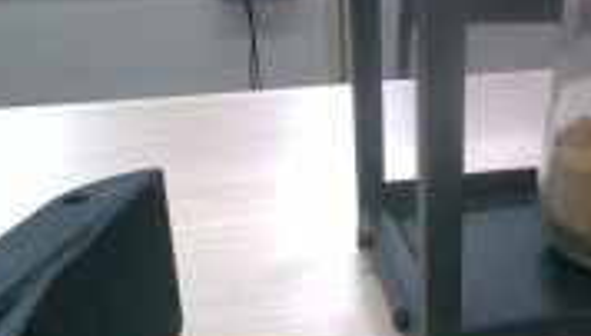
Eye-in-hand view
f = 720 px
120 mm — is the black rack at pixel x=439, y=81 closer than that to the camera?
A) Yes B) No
B)
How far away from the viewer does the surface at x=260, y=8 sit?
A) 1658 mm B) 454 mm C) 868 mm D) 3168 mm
A)
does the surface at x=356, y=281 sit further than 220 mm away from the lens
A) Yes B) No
A)
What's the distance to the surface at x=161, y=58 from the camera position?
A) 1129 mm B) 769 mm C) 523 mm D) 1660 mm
D)
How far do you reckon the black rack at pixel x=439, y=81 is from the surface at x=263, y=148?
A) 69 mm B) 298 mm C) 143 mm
B)
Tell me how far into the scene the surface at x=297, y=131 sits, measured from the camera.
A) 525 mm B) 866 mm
A)
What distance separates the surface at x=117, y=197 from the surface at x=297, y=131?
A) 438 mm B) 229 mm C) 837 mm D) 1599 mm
A)
